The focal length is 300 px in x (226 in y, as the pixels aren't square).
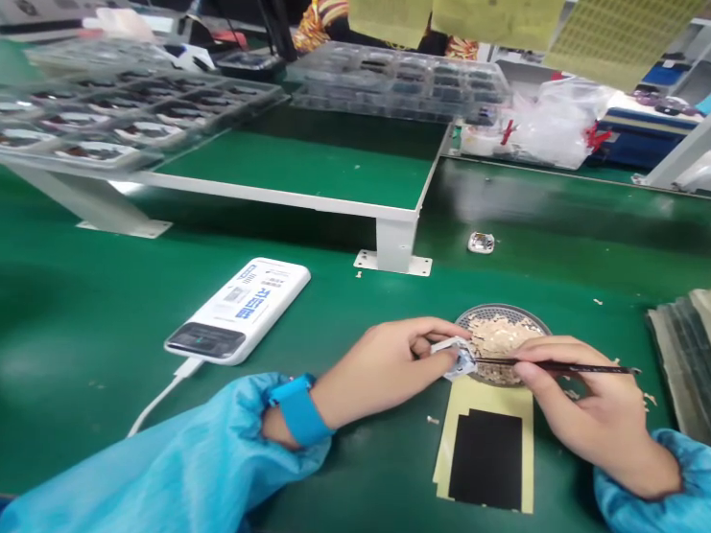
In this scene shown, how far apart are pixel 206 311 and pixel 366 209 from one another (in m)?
0.211

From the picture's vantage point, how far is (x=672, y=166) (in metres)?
0.455

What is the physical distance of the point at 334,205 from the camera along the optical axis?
0.293 meters

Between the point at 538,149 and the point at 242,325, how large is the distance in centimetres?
69.1

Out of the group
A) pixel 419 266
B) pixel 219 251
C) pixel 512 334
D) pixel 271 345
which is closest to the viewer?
pixel 512 334

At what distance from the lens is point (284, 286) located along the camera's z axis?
1.195 feet

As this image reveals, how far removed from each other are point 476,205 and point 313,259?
42.1cm

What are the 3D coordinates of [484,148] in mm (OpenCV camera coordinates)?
(270, -339, 584)

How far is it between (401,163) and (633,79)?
0.432 meters

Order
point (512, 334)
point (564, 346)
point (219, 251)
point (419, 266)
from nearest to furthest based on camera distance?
point (564, 346), point (512, 334), point (419, 266), point (219, 251)

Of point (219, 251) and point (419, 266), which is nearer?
point (419, 266)

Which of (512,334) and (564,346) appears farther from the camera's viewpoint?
(512,334)

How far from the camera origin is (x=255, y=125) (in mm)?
425

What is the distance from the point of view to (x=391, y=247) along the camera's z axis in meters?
0.342

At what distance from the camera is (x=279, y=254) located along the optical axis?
1.511ft

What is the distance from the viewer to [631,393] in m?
0.161

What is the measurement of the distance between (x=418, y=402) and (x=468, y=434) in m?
0.056

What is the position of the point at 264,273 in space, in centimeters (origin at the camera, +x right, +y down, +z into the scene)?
(-9.5, 0.9, 37.8)

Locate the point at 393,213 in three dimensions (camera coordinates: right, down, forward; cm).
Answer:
(3.7, -6.9, 28.8)

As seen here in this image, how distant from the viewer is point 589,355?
178 millimetres

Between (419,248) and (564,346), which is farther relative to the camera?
(419,248)

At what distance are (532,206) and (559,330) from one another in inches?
18.18

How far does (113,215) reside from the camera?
0.472 metres
